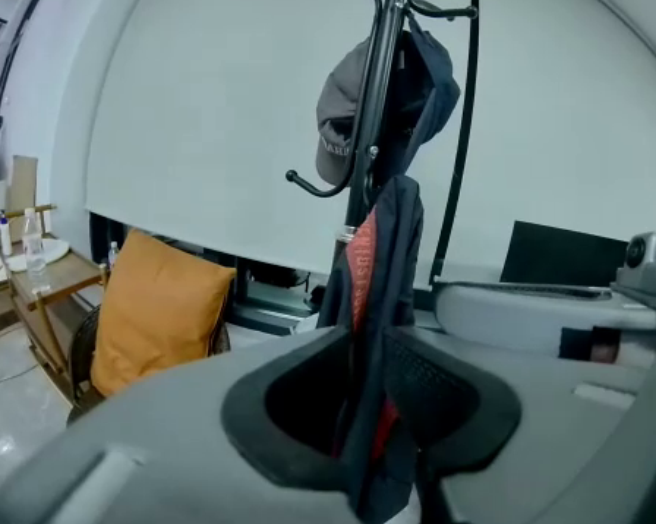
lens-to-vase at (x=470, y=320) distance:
Vase not found
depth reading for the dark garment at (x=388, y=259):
17.2 cm
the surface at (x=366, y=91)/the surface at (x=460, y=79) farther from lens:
The surface at (x=460, y=79)
